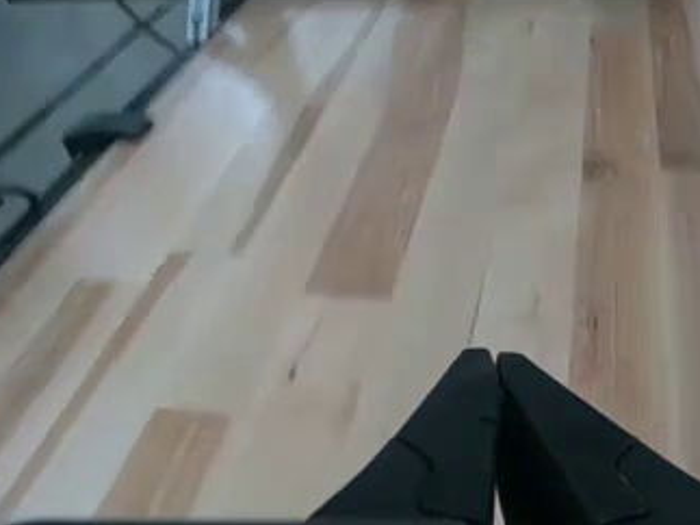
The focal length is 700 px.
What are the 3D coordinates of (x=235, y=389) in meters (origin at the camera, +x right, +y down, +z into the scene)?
(-0.050, 0.056, 0.318)

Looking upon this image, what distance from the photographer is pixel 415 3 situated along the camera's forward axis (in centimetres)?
61.3

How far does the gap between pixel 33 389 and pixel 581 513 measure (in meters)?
0.330

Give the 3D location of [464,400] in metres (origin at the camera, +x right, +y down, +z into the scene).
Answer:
(0.014, 0.016, 0.083)

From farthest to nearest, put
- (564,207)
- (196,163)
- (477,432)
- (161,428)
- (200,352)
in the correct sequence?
(196,163), (564,207), (200,352), (161,428), (477,432)

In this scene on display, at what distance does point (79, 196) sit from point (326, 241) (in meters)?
0.179

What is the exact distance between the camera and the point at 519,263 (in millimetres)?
343

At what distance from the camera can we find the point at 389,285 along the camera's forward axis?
350 mm

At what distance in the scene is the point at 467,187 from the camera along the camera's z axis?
39.9cm

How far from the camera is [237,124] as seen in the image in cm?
50.2

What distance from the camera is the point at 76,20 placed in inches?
30.65

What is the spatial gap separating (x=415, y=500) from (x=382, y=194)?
0.353 m

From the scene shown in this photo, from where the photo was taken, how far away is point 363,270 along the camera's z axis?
0.362m

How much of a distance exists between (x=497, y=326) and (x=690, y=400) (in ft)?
0.287

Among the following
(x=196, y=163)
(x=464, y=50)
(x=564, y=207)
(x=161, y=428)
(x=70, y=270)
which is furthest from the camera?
(x=464, y=50)

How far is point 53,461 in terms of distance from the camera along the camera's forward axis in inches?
12.13

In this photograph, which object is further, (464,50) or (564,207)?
(464,50)

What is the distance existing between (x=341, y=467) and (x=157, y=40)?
48.9 centimetres

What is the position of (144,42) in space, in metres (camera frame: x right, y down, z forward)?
(-0.180, -0.194, 0.641)

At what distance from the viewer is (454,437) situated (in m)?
0.073

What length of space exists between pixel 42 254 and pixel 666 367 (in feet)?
1.121

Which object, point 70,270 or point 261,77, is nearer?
point 70,270

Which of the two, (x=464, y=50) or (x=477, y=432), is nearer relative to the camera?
(x=477, y=432)
